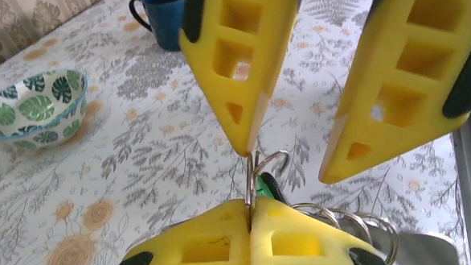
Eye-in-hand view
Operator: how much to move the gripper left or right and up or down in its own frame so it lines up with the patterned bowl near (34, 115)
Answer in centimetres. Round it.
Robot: 28 centimetres left, 12 centimetres down.
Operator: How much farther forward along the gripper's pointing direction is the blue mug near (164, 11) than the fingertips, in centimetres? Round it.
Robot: 40 centimetres.
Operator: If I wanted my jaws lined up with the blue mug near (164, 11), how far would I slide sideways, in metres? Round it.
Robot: 0.12 metres left.
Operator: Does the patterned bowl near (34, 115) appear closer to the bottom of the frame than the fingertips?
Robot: No.
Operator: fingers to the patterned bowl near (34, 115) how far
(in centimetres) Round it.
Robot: 42 centimetres.
